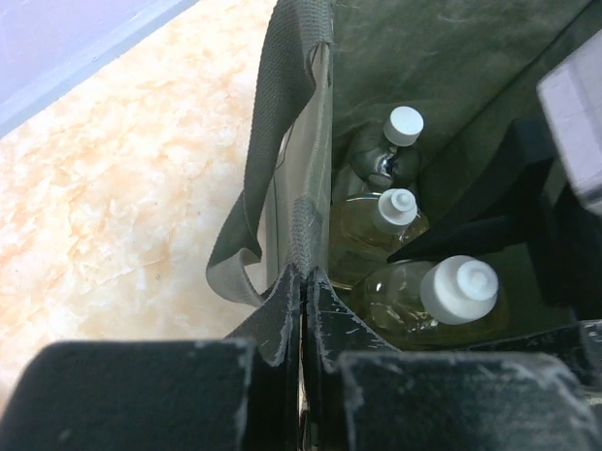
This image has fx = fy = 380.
What's the z-distance of the bag at (425,52) from the camera? Answer in centimeters.
29.6 centimetres
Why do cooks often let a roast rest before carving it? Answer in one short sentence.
Resting helps the meat keep more of its juices when it is cut.
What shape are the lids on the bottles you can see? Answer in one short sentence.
The lids are round.
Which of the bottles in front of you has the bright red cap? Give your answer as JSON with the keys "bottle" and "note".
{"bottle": null, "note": "None of the bottles has a red cap; the caps in view are white."}
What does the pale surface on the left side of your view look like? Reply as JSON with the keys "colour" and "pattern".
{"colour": "cream and light tan", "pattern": "mottled, like marble or stone"}
closer to camera: the spot at pixel (486,83) or the spot at pixel (556,23)?
The spot at pixel (556,23)
